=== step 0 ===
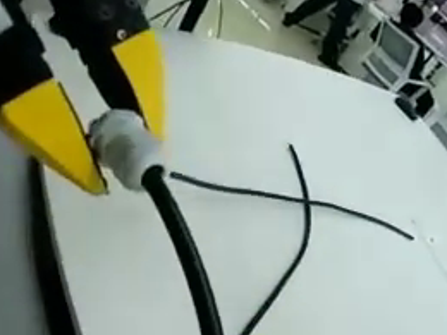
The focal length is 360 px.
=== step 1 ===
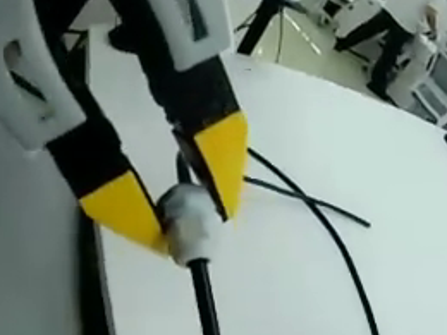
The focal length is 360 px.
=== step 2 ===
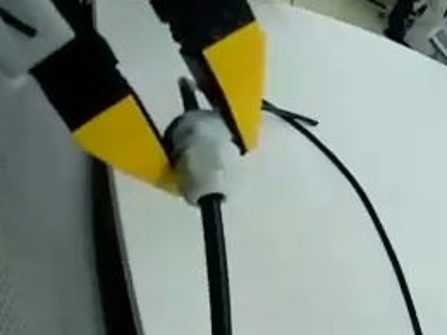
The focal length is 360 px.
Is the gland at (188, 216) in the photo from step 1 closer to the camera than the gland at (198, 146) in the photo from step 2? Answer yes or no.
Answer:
No.
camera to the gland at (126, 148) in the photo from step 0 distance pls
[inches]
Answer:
4.7 inches.
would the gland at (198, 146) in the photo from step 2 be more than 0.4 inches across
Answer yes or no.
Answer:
Yes.
